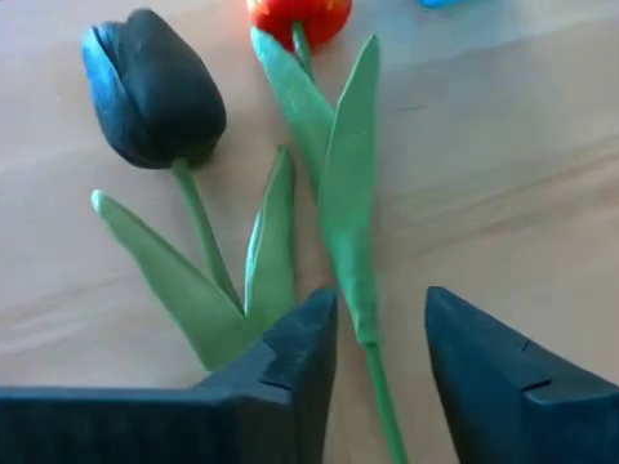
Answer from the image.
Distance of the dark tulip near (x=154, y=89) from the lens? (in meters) Looks like 0.119 m.
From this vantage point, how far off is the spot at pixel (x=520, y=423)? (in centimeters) The camera is 5.8 cm from the spot at pixel (x=520, y=423).
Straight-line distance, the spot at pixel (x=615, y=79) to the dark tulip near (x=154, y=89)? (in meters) It's about 0.164 m.
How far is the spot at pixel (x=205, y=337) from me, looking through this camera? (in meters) Approximately 0.119 m.
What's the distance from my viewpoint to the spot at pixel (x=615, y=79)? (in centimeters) Looks like 15.0 cm.
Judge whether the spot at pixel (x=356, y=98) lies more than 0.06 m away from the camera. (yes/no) Yes
